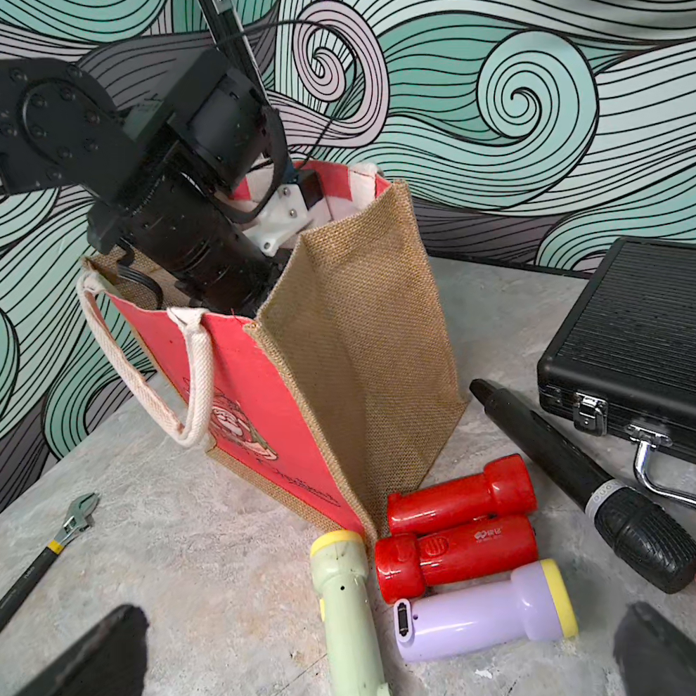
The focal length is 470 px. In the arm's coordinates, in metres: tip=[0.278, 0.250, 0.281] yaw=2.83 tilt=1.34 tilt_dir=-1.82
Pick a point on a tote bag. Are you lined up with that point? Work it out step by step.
Tote bag: at (268, 411)
Where the gripper would land, going straight down: below the image
Gap right in the image ≈ -0.108 m
Gap up in the image ≈ 0.194 m
Image right, in the arm's axes = (cos(yaw), sin(yaw)) = (cos(2.83), sin(2.83)) = (-0.952, 0.307)
Image up, in the arm's axes = (-sin(yaw), cos(yaw)) = (-0.307, -0.952)
Move = gap right × image right + gap up × image up = -0.108 × (-0.952, 0.307) + 0.194 × (-0.307, -0.952) = (0.043, -0.218) m
Target = tip + move = (0.278, 0.250) + (0.043, -0.218) = (0.321, 0.032) m
Distance to move = √(0.043² + (-0.218)²) = 0.222 m
Lined up (within 0.02 m)? 0.222 ≥ 0.02, so no
